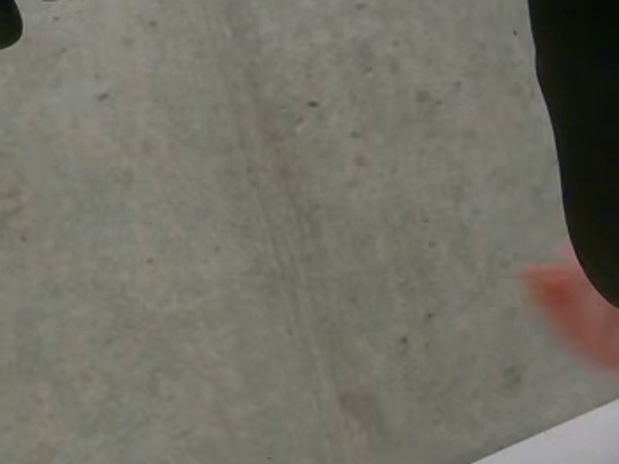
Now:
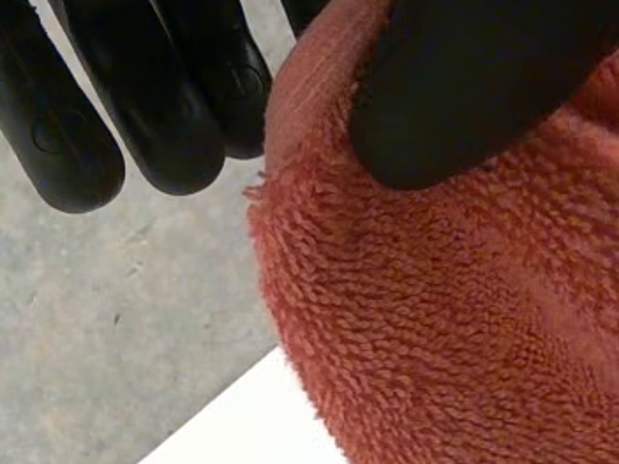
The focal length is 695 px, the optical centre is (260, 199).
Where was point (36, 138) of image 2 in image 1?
moved
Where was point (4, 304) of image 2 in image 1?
[65, 458]
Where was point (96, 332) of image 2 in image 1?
out of view
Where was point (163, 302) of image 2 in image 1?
out of view
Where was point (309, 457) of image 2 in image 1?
out of view
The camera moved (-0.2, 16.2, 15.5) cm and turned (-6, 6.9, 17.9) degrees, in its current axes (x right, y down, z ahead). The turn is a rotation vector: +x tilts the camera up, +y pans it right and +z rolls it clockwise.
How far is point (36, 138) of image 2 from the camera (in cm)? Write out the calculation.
Same point in image 1: it moved, so can't triangulate
Depth ≈ 12.0 cm
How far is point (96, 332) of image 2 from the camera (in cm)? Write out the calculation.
Same point in image 1: out of view, so can't triangulate
Depth ≈ 53.1 cm
